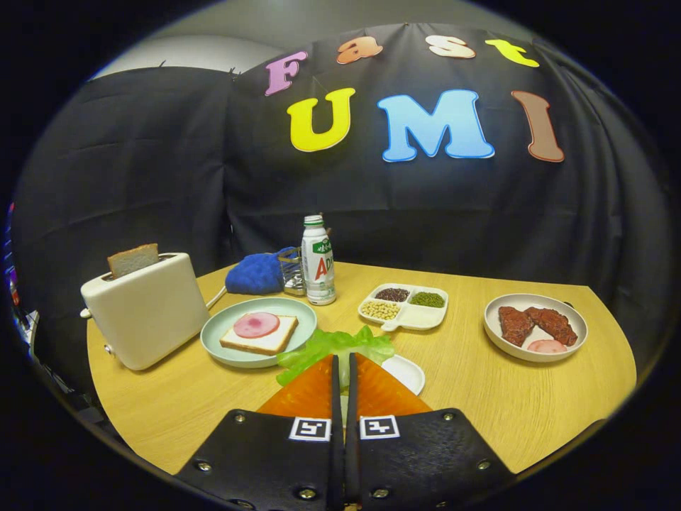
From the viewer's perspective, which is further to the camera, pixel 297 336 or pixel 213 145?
pixel 213 145

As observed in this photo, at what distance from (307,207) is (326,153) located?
0.840 ft

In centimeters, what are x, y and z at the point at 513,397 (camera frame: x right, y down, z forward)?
(20.5, 19.0, 16.1)

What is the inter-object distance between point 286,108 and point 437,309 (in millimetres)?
1063

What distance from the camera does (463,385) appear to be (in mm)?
212

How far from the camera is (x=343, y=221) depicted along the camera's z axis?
0.839 metres

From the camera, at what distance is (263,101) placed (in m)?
0.870

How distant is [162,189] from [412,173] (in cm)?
109.5

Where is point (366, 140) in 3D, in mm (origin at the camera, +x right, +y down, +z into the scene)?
(87, -459, 716)

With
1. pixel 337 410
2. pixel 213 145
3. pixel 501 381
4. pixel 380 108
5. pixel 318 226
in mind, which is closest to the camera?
pixel 337 410

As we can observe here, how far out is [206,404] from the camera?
7.62 inches

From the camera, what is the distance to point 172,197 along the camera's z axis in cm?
88.6

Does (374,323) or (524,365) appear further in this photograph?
(374,323)

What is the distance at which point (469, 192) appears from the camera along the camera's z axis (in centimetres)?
60.5

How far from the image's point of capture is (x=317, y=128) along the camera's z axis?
0.787 m

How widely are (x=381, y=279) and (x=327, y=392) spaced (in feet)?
1.736

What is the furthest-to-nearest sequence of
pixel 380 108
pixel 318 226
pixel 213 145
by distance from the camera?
pixel 213 145 > pixel 380 108 > pixel 318 226

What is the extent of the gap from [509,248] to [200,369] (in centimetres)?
84.2

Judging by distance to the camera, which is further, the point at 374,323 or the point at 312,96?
the point at 312,96

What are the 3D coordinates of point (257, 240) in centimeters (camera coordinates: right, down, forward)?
(-41.1, -8.9, 109.4)

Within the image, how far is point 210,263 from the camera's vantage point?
3.732 feet

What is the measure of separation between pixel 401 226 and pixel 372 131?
1.302 ft

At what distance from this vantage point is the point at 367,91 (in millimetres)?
654
